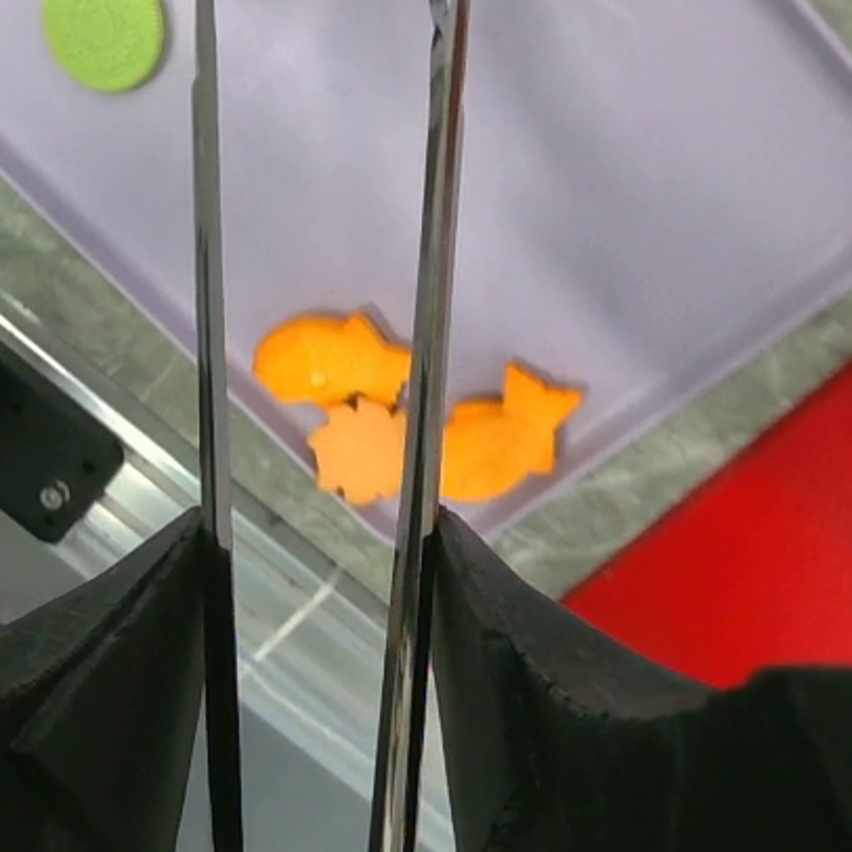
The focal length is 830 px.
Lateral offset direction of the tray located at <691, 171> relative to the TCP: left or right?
Right.

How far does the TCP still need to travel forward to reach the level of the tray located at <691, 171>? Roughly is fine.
6 in.

